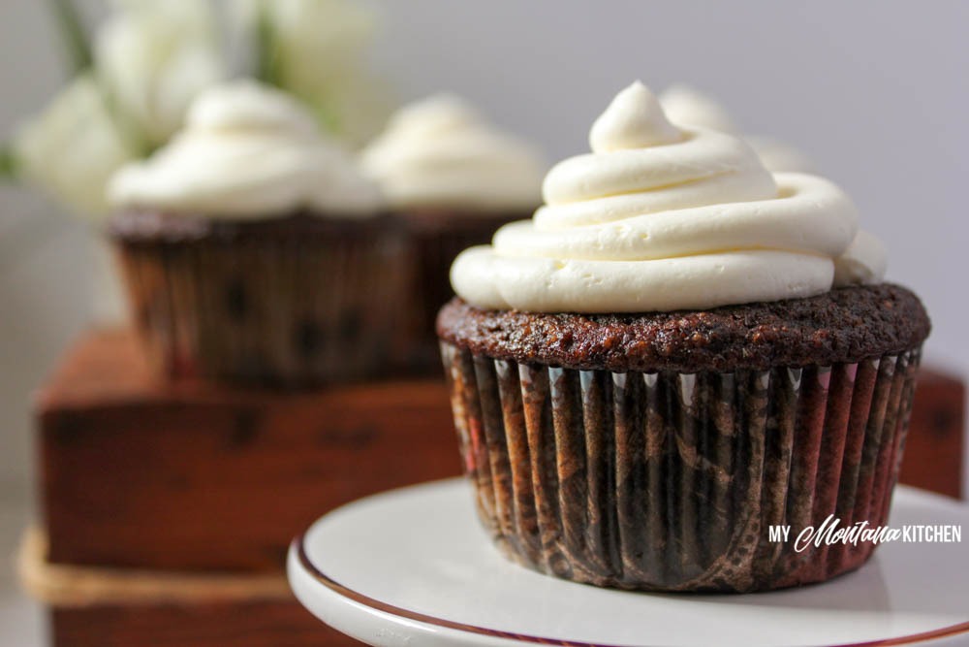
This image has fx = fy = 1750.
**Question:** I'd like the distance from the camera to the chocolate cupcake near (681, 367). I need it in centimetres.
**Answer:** Somewhere near 24.6 cm.

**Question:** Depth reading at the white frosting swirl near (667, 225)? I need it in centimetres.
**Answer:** 25.3 cm, roughly.

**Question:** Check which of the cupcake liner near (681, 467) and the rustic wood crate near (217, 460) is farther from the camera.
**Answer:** Farther: the rustic wood crate

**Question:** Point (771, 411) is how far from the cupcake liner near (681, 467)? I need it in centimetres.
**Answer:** Estimated: 1.5 cm.

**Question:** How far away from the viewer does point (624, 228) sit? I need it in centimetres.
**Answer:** The depth is 25.6 cm.

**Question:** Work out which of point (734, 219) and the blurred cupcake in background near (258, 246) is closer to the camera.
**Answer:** Point (734, 219), it seems.

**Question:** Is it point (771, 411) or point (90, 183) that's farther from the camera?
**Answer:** Farther: point (90, 183)

